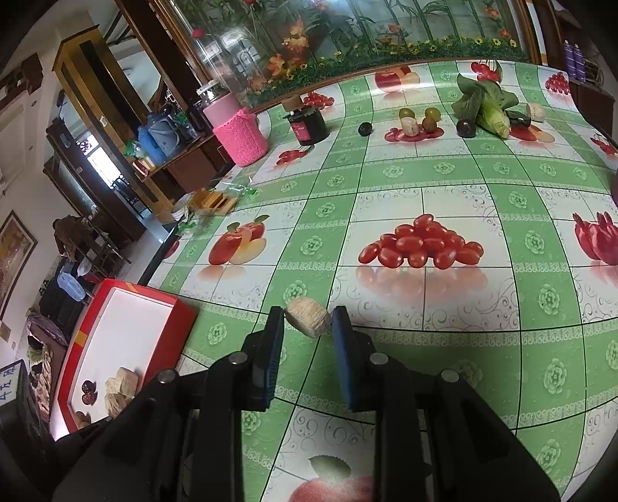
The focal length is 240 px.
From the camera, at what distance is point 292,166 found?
34.2 centimetres

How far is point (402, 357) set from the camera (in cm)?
12.2

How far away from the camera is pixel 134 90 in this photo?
4.287ft

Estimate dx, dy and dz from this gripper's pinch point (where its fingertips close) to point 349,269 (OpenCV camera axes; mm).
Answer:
(32, -26, 49)

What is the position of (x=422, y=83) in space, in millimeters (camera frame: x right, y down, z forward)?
(222, -325, 325)

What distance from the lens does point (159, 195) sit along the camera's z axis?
1798 mm

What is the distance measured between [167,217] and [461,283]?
241.7cm

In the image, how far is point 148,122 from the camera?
1.14 metres

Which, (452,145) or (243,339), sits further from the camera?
(452,145)

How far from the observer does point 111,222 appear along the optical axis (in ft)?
8.84

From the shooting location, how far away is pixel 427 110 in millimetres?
269

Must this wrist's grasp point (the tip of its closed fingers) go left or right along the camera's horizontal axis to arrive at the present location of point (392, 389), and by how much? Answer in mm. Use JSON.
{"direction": "right", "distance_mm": 25}

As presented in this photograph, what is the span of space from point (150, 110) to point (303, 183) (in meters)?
2.18

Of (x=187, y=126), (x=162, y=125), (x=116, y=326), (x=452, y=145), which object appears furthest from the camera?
(x=187, y=126)

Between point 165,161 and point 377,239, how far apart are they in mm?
1717

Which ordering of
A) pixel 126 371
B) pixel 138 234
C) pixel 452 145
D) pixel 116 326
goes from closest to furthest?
pixel 126 371
pixel 452 145
pixel 116 326
pixel 138 234

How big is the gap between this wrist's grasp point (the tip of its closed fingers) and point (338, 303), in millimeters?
41

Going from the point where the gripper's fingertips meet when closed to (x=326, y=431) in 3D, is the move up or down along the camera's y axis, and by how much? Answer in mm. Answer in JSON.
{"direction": "down", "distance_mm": 65}

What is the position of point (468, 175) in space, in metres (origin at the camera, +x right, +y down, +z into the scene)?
(0.161, -0.078, 0.186)

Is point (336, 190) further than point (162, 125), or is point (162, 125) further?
point (162, 125)

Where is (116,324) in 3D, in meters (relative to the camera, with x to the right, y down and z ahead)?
(-0.281, 0.102, 0.257)

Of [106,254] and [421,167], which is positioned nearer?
[421,167]

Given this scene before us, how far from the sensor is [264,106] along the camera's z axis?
110.9cm

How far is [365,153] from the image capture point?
0.930ft

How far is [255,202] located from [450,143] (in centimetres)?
26.9

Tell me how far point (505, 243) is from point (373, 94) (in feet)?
1.32

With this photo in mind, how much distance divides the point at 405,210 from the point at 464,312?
4.13 inches
